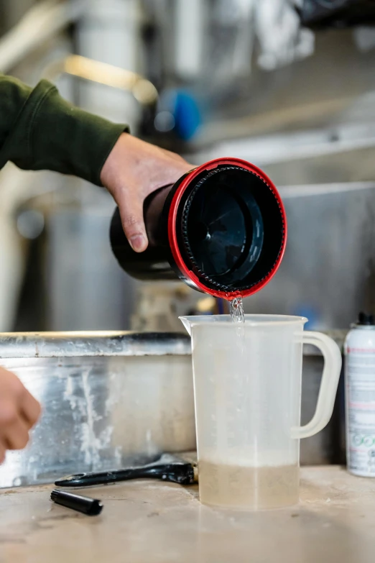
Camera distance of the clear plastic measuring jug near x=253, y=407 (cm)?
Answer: Around 86.4 cm.
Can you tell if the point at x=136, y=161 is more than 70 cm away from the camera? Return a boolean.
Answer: true
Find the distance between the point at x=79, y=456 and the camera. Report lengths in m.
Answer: Estimated at 0.984 m.
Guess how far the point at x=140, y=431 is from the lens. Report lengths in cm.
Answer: About 101.4 cm from the camera.
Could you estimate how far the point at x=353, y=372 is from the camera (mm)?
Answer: Around 990 mm.
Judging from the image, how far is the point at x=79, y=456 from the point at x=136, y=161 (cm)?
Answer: The distance is about 31.3 cm.
